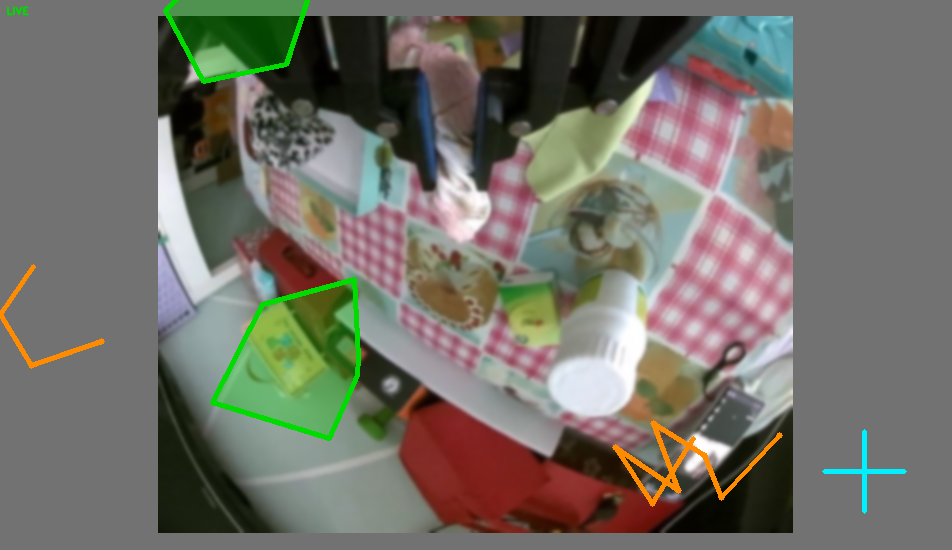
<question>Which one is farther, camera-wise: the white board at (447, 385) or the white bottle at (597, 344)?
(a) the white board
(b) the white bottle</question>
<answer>a</answer>
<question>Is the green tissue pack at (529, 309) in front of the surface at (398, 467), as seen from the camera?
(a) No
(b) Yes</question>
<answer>b</answer>
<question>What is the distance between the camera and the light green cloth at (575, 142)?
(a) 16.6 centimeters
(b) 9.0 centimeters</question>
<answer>a</answer>
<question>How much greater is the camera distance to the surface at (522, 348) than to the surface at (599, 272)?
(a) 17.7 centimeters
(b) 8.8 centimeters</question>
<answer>b</answer>
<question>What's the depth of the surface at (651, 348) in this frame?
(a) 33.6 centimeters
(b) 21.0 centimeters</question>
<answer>b</answer>
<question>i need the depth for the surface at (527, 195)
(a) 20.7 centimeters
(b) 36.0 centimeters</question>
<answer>a</answer>
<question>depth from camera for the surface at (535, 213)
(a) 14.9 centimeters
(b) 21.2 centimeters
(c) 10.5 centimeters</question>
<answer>b</answer>
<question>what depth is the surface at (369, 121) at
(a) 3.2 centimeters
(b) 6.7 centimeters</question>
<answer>b</answer>
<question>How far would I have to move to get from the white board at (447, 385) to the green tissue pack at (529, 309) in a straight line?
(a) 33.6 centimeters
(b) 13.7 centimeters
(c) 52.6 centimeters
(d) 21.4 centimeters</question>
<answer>d</answer>
